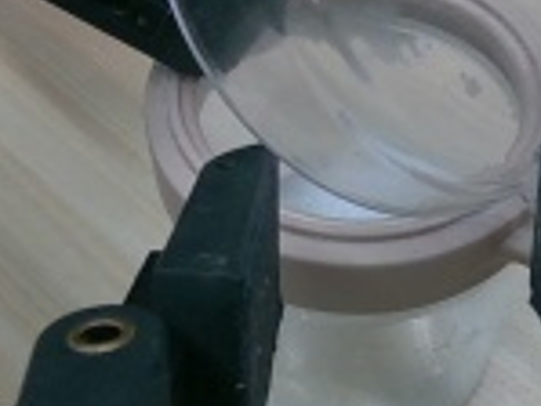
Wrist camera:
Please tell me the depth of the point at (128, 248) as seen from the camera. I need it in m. The depth is 0.238 m.
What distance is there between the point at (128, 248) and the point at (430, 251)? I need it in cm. Best guess: 13.1 cm.
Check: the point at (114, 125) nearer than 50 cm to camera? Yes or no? yes
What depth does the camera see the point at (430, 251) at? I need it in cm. Approximately 12.6 cm.
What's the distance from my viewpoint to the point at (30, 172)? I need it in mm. The point at (30, 172) sits about 258 mm away.
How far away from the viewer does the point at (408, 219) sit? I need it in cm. Approximately 12.7 cm.
